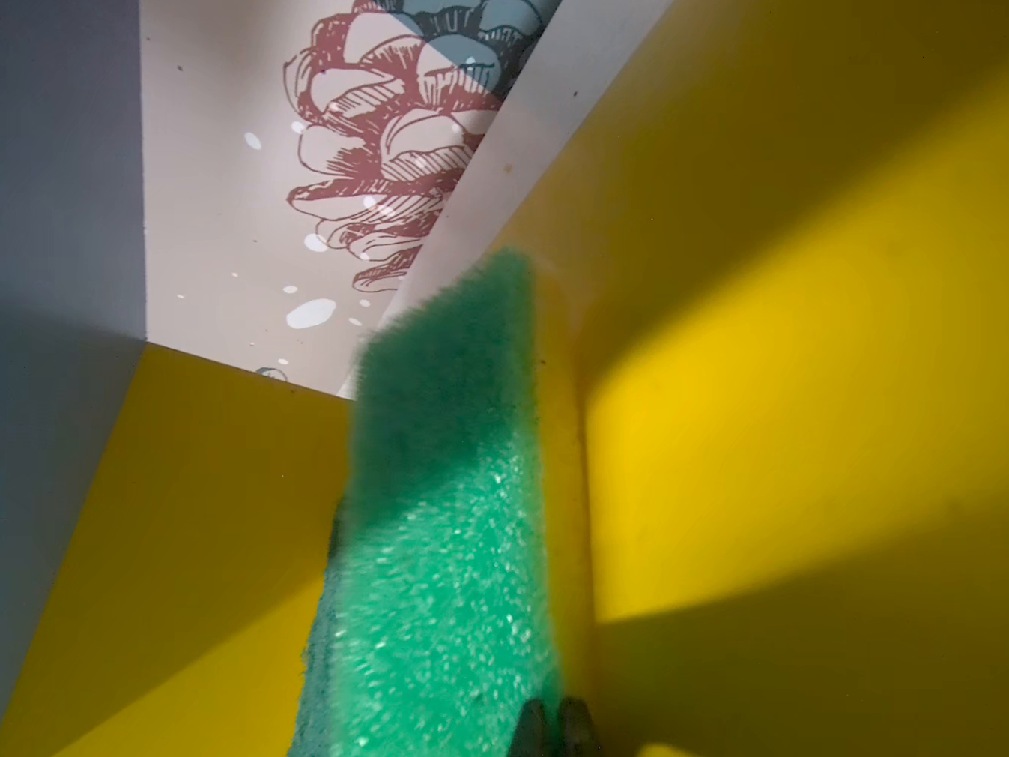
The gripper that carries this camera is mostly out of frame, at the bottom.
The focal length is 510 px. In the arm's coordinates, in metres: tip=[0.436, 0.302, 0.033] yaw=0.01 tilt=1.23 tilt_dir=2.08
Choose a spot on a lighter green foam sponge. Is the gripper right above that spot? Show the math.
Lighter green foam sponge: pixel (431, 644)
Going straight down, the gripper lands at: (593, 726)
Gap right in the picture ≈ -0.028 m
Gap up in the picture ≈ 0.015 m
Picture right, in the arm's axes = (cos(yaw), sin(yaw)) = (cos(0.01), sin(0.01)) = (1.000, 0.010)
Picture up, in the arm's axes = (-sin(yaw), cos(yaw)) = (-0.010, 1.000)
Move = gap right · picture right + gap up · picture up = -0.028 · (1.000, 0.010) + 0.015 · (-0.010, 1.000) = (-0.028, 0.015) m
New position = tip + move = (0.436, 0.302) + (-0.028, 0.015) = (0.408, 0.317) m
Length of the move = √((-0.028)² + 0.015²) = 0.032 m
Lined up (within 0.02 m)? 0.032 ≥ 0.02, so no
